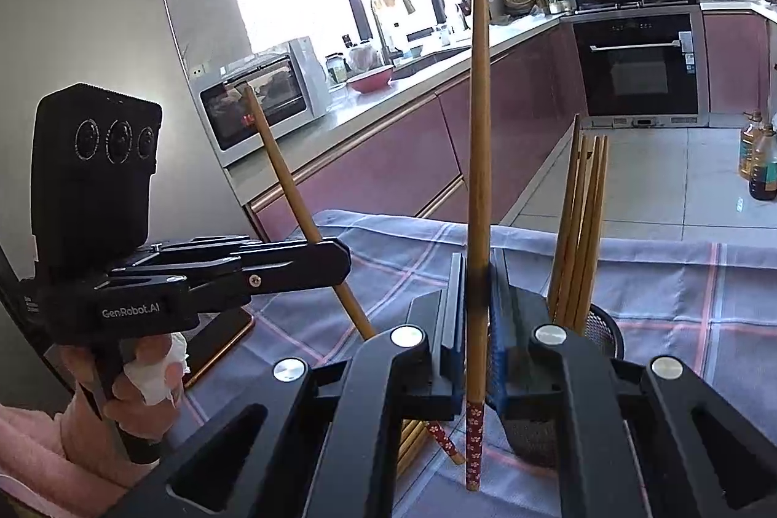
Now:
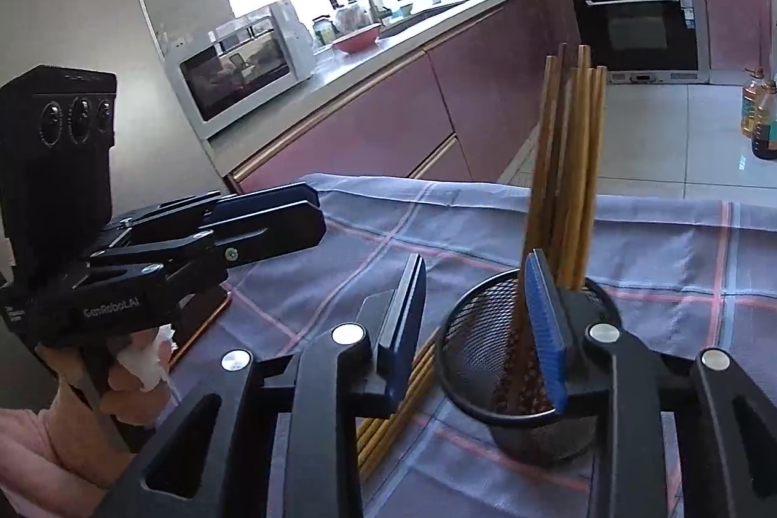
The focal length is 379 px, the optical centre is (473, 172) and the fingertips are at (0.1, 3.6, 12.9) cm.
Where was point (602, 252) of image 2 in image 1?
[605, 287]
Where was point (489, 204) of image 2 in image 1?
[503, 245]
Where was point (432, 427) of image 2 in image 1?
[454, 437]
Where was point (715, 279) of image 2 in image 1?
[703, 310]
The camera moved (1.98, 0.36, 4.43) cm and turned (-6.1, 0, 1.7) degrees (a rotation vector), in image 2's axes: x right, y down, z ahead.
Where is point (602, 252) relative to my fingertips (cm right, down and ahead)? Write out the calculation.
Same point in image 1: (605, 287)
Lens distortion: too large to triangulate
Depth: about 30.6 cm
Right of the camera: about 11.1 cm
Down from the camera: about 6.9 cm
Offset = (right, down, depth) - fingertips = (11.1, 6.9, 30.6) - (0.1, 3.6, 12.9) = (11.0, 3.3, 17.7) cm
Is that point where the fingertips would close? no
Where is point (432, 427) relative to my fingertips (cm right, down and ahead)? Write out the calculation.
Same point in image 1: (454, 437)
Lens distortion: too large to triangulate
Depth: about 21.8 cm
Right of the camera: about -2.8 cm
Down from the camera: about 17.7 cm
Offset = (right, down, depth) - fingertips = (-2.8, 17.7, 21.8) - (0.1, 3.6, 12.9) = (-2.9, 14.1, 8.9) cm
Is that point where the fingertips would close? no
